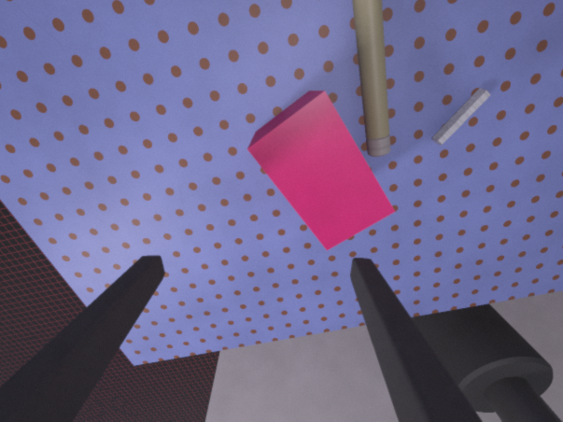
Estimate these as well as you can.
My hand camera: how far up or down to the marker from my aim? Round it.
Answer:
7cm up
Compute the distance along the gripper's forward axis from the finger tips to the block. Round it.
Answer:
around 3cm
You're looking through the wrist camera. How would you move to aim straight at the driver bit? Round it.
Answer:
11cm to the right, 5cm up
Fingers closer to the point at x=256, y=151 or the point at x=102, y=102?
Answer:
the point at x=256, y=151
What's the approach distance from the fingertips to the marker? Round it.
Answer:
around 7cm
